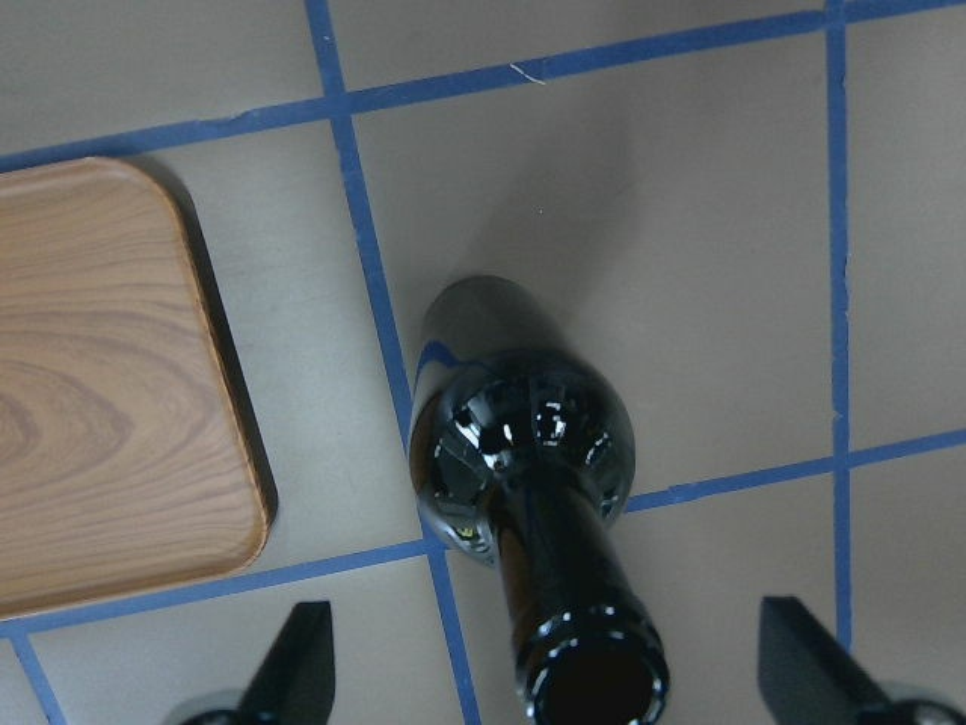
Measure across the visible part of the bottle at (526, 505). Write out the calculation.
Actual size ≈ 6.3 cm
Edges: (427, 520), (629, 490)
Apparent size = √((629 − 427)² + (520 − 490)²) = 204 px
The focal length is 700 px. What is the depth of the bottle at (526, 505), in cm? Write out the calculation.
Distance = focal length × actual size / apparent size = 700 × 6.3 / 204 = 21.6 cm
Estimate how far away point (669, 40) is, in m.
0.334
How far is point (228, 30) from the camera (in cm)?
31.6
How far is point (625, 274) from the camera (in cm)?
36.6
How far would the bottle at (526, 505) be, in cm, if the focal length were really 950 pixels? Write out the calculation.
Distance = focal length × actual size / apparent size = 950 × 6.3 / 204 = 29.3 cm
